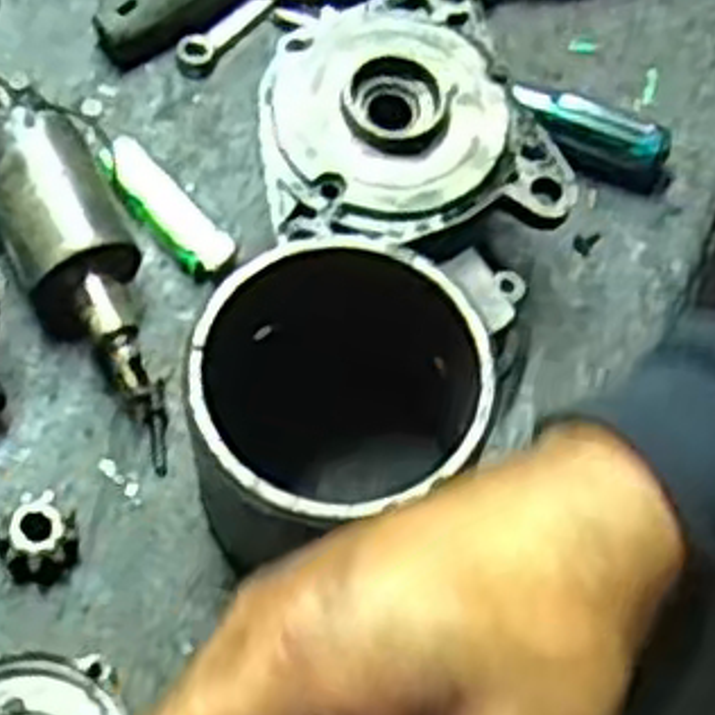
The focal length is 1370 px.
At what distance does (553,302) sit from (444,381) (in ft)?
0.302

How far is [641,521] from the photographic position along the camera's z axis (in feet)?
1.039

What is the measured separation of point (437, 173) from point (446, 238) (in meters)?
0.027

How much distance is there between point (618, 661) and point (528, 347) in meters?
0.316

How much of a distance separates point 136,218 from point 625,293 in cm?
22.3

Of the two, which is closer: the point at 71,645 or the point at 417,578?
the point at 417,578

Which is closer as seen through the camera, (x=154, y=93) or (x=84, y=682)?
(x=84, y=682)

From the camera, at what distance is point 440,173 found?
572 millimetres

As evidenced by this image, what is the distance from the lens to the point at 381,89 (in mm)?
580

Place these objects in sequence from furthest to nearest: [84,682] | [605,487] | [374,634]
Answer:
[84,682] → [605,487] → [374,634]

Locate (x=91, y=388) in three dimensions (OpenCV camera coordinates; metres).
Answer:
(-0.115, 0.013, 0.587)

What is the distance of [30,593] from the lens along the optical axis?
1.804 feet

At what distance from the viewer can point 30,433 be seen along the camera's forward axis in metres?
0.576

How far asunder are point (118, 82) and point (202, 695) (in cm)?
42.9

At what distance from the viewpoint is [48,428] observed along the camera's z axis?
22.80 inches

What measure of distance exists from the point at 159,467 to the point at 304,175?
0.138 m

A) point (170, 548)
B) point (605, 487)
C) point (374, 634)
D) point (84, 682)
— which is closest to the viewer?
point (374, 634)

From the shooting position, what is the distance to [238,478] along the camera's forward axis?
1.536 feet

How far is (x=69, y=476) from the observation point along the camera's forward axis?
573mm

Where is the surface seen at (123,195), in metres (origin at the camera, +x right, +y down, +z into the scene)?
(-0.106, -0.073, 0.619)

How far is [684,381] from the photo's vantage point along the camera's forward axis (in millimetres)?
343

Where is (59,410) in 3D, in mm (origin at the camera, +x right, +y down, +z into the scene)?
(-128, 23, 583)

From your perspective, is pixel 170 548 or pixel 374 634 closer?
pixel 374 634
